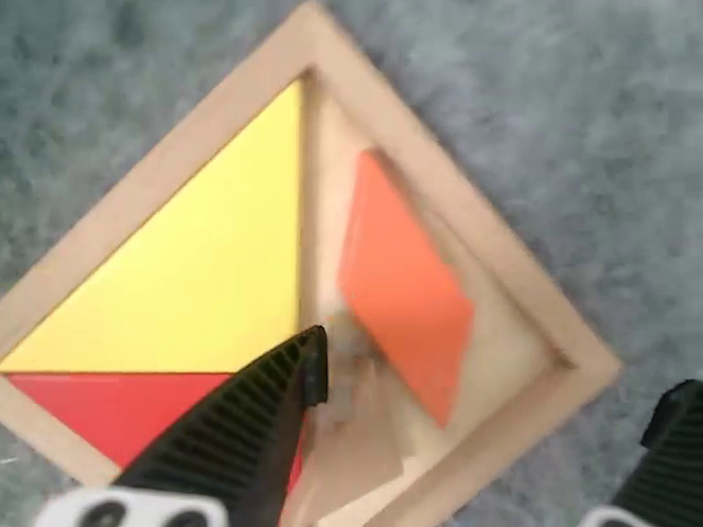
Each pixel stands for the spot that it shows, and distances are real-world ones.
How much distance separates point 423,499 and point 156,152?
11.3cm

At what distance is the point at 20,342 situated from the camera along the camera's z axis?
113 millimetres

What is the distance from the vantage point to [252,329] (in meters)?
0.121

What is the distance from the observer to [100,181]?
11.6 cm

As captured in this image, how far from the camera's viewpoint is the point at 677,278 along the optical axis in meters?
0.140

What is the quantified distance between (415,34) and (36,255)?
104 millimetres

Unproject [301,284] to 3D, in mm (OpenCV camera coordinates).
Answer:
(-15, 5, 122)

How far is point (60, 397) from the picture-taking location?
11.7 centimetres

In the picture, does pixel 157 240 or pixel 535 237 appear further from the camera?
pixel 535 237

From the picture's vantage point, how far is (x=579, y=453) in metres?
0.150

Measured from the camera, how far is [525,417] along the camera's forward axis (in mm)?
135

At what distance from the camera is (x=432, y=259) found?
124 millimetres

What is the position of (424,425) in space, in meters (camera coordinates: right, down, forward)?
(0.018, 0.046, 0.140)

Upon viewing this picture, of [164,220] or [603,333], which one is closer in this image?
[164,220]

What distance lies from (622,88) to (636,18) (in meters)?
0.017

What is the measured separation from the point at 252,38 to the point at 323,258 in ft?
0.176

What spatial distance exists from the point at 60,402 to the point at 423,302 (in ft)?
0.296

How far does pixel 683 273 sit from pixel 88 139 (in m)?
0.159

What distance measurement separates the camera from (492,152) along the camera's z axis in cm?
12.6

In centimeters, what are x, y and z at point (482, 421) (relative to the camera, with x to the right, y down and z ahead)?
(3.5, 4.5, 14.3)
